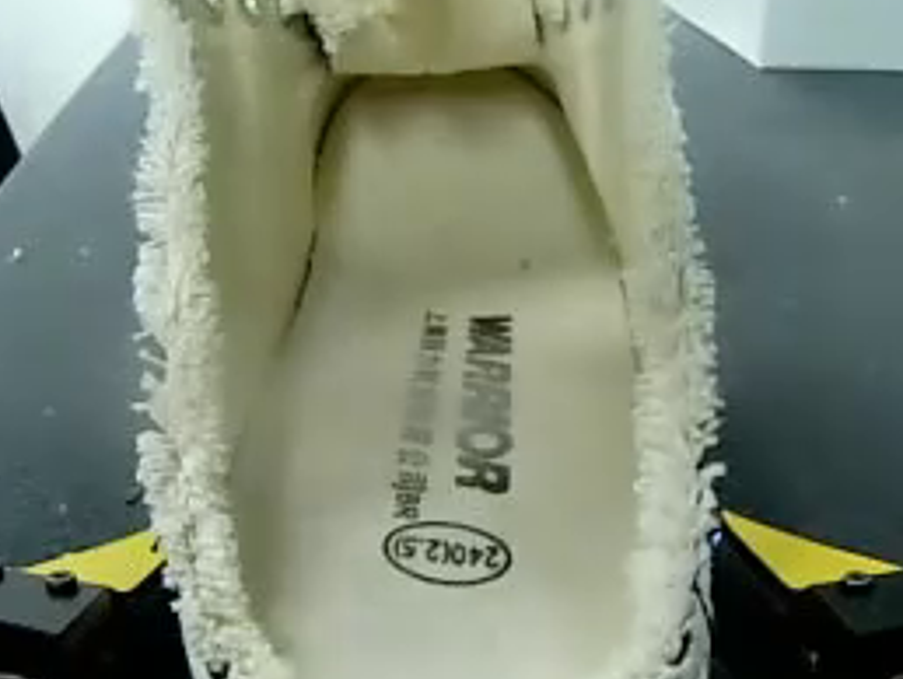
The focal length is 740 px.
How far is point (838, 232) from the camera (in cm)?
21.8
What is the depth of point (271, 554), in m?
0.095
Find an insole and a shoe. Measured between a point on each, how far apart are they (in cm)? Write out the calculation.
Insole: pixel (435, 456), depth ≈ 11.3 cm
Shoe: pixel (428, 288), depth ≈ 15.1 cm
Difference in the image plane ≈ 2.5 cm
Depth difference = 15.1 - 11.3 = 3.8 cm
Total distance = sqrt(difference in the image plane^2 + depth difference^2) = sqrt(2.5^2 + 3.8^2) = 4.5 cm
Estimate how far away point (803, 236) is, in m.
0.216
